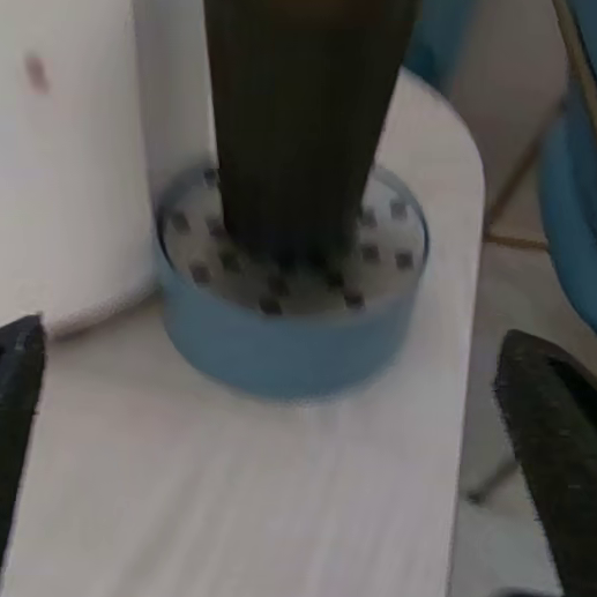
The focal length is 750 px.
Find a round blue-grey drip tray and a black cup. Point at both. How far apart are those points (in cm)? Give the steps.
Round blue-grey drip tray: pixel (290, 329), depth ≈ 29.7 cm
Black cup: pixel (280, 64), depth ≈ 24.2 cm
Difference in the image plane ≈ 8.3 cm
Depth difference = 29.7 - 24.2 = 5.5 cm
Straight-line distance = sqrt(difference in the image plane^2 + depth difference^2) = sqrt(8.3^2 + 5.5^2) = 10.0 cm
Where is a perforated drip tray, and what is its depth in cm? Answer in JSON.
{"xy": [311, 289], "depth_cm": 30.8}
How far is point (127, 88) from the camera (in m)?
0.276
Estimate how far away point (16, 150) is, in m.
0.265
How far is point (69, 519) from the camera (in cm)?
29.4
